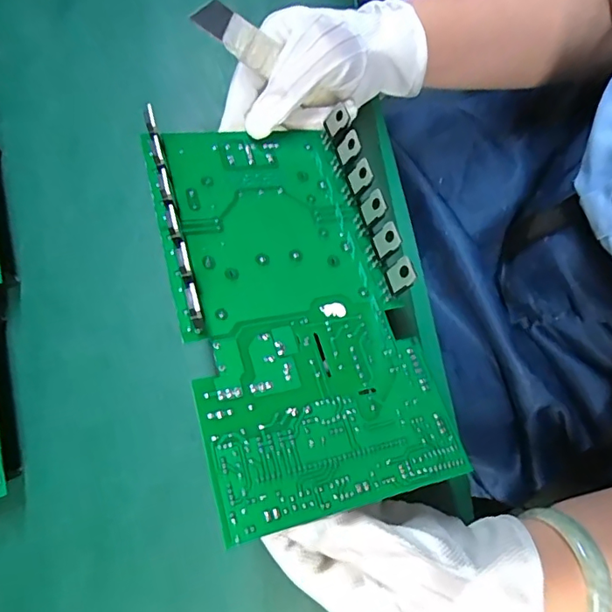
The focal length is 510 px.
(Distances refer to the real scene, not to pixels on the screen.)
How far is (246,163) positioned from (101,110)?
0.15 meters

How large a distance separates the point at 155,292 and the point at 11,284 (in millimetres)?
98

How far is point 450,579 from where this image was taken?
23.8 centimetres

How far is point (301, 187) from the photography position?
1.042 ft

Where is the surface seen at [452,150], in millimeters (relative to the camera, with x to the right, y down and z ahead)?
(135, -143, 470)

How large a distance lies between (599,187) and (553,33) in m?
0.14

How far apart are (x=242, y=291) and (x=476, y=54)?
25.5cm

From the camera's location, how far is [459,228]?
1.359 feet

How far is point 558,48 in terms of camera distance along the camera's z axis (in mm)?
379

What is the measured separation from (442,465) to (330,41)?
0.25 meters

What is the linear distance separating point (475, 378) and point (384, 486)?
0.21 meters

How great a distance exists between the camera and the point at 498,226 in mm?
452

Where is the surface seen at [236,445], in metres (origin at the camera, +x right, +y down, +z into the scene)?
(-0.032, 0.064, 0.234)

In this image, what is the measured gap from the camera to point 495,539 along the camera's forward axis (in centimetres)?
27.9

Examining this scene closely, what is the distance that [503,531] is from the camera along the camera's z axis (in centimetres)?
28.6

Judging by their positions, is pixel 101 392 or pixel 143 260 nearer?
pixel 101 392

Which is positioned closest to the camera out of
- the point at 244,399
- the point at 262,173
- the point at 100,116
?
the point at 244,399

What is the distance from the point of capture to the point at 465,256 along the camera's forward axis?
402 mm

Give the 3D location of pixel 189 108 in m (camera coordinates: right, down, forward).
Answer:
(-0.086, -0.146, 0.378)

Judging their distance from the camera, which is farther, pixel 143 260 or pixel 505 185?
pixel 505 185

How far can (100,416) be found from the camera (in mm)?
325

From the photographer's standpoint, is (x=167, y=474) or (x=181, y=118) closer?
(x=167, y=474)

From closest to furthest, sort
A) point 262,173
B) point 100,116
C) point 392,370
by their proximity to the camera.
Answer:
point 392,370 → point 262,173 → point 100,116
